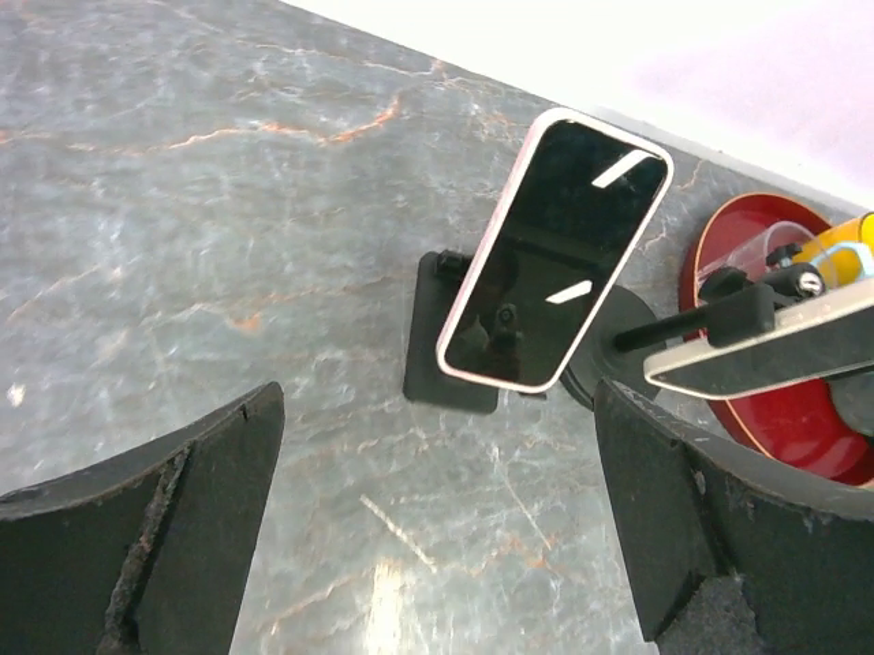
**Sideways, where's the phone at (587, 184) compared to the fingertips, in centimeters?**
right 7.0 cm

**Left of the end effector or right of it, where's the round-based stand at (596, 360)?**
right

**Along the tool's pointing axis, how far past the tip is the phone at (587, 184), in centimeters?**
13.5 cm

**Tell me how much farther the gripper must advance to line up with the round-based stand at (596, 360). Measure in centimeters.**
16.9 cm

